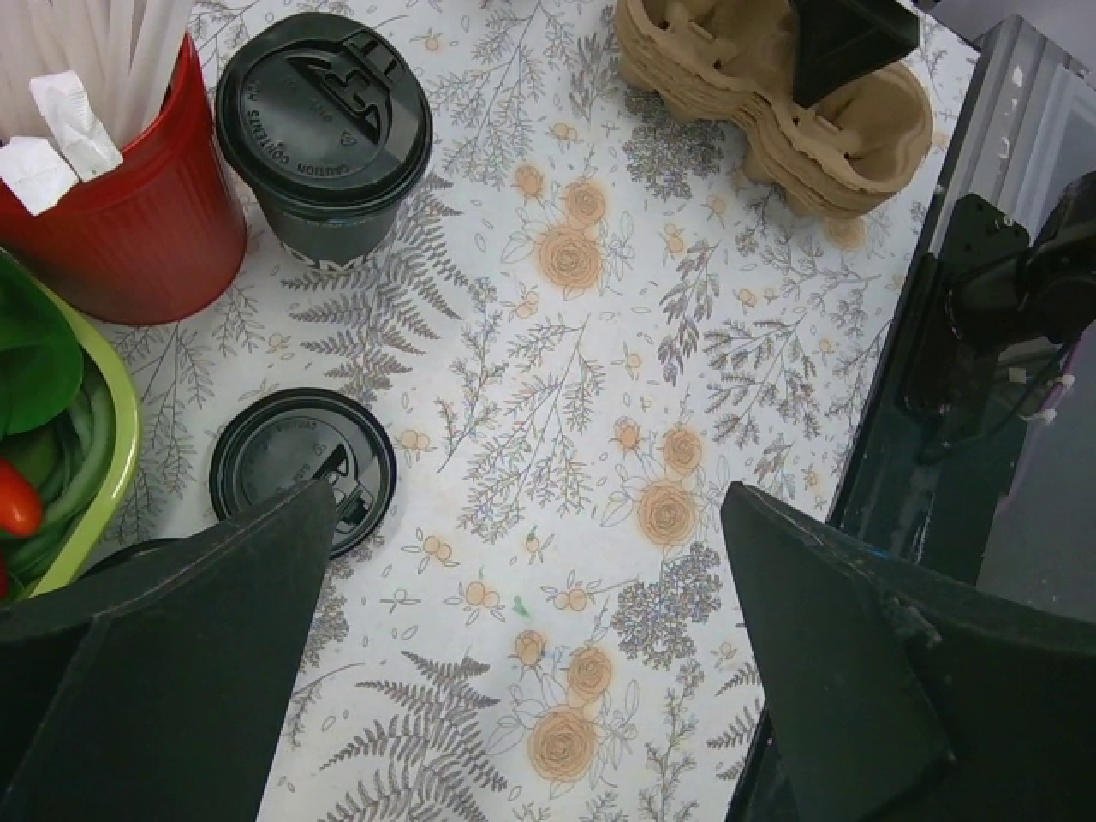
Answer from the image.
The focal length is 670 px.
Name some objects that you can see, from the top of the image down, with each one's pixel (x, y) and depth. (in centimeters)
- white paper-wrapped straw: [163, 26], 19.7 cm
- white paper-wrapped straw: [43, 31], 20.0 cm
- white paper-wrapped straw: [120, 45], 20.4 cm
- black disposable coffee cup: [329, 127], 27.8 cm
- red plastic cup: [156, 238], 27.4 cm
- green bean: [81, 420], 28.9 cm
- black coffee cup lid: [290, 437], 36.0 cm
- green bean: [71, 447], 30.2 cm
- green bean: [93, 470], 28.0 cm
- green bowl: [93, 523], 26.2 cm

